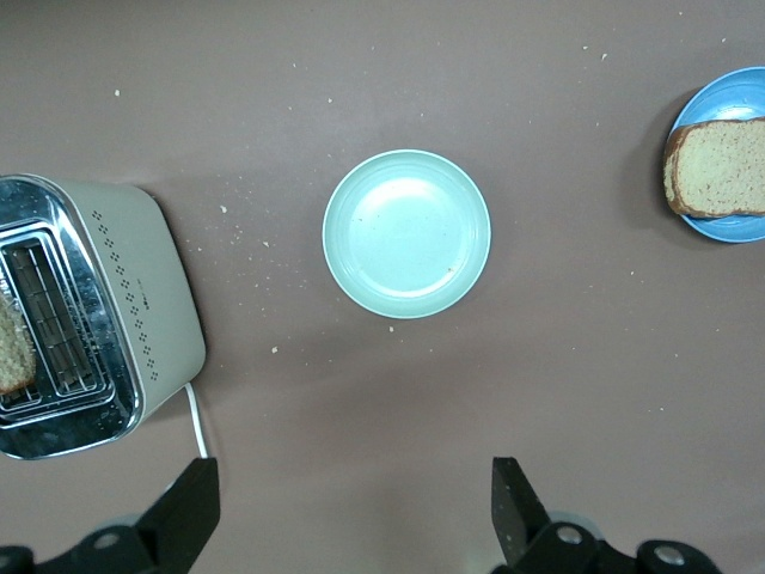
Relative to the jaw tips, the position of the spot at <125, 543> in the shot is lower.
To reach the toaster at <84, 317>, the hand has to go left.
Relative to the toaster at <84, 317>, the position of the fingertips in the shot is lower.
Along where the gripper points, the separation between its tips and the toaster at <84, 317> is 9.2 inches.
